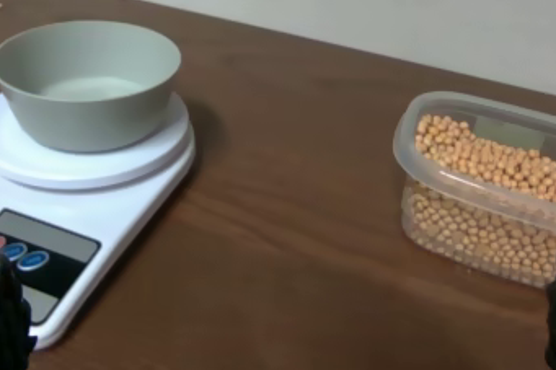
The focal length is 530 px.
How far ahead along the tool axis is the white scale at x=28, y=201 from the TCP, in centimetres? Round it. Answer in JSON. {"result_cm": 19}
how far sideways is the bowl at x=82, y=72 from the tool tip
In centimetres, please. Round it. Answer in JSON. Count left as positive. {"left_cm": 15}
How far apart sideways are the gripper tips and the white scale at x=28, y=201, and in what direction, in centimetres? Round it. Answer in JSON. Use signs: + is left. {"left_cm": 15}
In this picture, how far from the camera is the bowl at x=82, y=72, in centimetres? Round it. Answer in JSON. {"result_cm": 39}
